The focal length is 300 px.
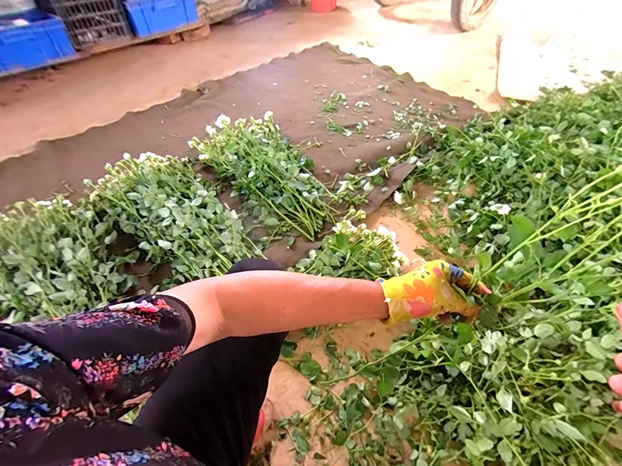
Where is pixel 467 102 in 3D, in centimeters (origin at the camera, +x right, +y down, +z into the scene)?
(72.3, -60.3, 138.0)

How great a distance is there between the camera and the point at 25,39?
1.171 meters

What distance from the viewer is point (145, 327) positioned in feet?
0.876

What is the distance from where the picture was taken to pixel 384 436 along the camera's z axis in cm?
60.7

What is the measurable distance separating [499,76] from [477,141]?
2.841 ft

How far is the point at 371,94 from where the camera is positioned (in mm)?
1437

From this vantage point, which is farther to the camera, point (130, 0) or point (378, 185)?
point (130, 0)

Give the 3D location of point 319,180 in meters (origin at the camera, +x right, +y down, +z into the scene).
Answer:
(0.029, -0.184, 1.043)

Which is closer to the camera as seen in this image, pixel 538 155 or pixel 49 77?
pixel 538 155

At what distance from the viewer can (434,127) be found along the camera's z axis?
1.207 metres

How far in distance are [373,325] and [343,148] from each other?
70.2 centimetres

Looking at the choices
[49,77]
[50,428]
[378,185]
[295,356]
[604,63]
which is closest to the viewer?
[50,428]

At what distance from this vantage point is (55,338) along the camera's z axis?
211 millimetres

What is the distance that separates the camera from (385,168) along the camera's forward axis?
1.059 metres

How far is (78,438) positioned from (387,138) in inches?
48.71

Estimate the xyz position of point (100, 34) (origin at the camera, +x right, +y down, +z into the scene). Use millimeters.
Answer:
(-1016, -956, 1440)

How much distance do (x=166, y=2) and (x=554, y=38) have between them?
7.317 ft

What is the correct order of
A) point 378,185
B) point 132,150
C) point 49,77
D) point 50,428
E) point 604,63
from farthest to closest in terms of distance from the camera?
point 604,63 > point 49,77 > point 132,150 > point 378,185 > point 50,428

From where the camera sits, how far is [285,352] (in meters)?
0.717

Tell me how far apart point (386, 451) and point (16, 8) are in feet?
5.834

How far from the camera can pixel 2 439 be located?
164mm

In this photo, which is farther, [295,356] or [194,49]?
[194,49]

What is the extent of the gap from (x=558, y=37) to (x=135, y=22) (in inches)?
94.39
